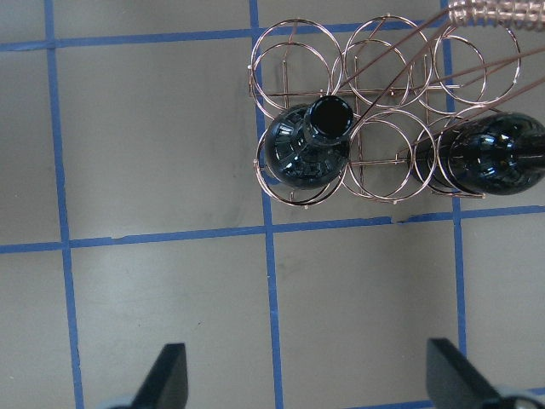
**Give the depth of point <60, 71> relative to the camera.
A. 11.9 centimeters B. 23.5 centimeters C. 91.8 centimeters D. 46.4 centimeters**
D. 46.4 centimeters

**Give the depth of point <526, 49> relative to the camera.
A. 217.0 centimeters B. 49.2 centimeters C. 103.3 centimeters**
B. 49.2 centimeters

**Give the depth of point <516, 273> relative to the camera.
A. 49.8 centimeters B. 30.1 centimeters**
A. 49.8 centimeters

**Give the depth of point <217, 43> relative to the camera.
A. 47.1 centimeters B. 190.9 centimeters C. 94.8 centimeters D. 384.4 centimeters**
A. 47.1 centimeters

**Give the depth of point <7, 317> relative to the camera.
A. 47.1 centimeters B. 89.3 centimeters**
A. 47.1 centimeters

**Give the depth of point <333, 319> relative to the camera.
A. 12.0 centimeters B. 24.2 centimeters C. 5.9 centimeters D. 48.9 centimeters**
D. 48.9 centimeters

